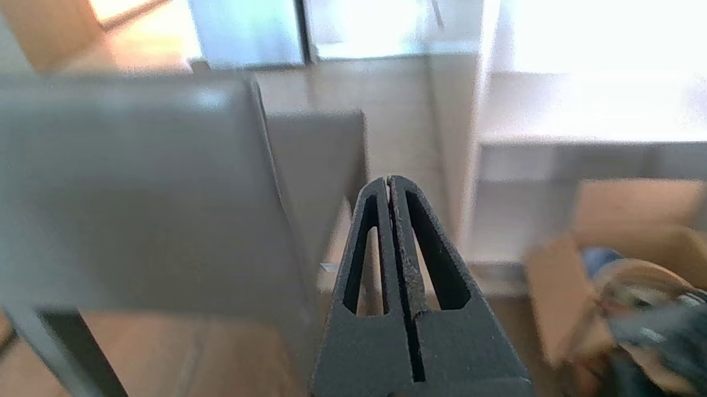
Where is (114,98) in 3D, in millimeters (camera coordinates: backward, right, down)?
(-261, -150, -63)

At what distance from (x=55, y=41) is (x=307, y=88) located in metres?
1.943

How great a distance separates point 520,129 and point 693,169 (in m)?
0.506

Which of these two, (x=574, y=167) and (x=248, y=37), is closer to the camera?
(x=574, y=167)

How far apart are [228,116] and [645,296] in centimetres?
91.1

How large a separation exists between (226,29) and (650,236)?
224.7 centimetres

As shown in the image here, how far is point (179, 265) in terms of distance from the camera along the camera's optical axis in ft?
1.174

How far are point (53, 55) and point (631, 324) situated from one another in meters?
3.469

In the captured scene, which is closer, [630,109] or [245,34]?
[630,109]

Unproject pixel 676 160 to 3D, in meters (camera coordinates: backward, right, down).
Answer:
(-1.032, 0.816, -0.095)

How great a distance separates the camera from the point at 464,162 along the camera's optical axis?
916 millimetres

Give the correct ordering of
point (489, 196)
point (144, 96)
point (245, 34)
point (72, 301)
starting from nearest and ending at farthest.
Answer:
point (144, 96) < point (72, 301) < point (489, 196) < point (245, 34)

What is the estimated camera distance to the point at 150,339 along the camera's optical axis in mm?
1033

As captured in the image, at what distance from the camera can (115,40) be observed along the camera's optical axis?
3.147m

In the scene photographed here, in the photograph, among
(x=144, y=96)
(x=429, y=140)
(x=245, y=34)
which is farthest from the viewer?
(x=245, y=34)

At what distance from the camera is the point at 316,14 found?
7.652ft

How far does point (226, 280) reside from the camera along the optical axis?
0.363 meters

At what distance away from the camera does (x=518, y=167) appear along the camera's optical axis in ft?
4.096

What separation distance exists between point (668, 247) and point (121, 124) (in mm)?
1074

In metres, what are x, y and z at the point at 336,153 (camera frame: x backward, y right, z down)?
(-0.596, -0.025, -0.065)

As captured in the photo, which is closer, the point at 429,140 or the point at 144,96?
the point at 144,96

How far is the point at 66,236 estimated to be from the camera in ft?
1.142

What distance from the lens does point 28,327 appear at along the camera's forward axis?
0.472 m
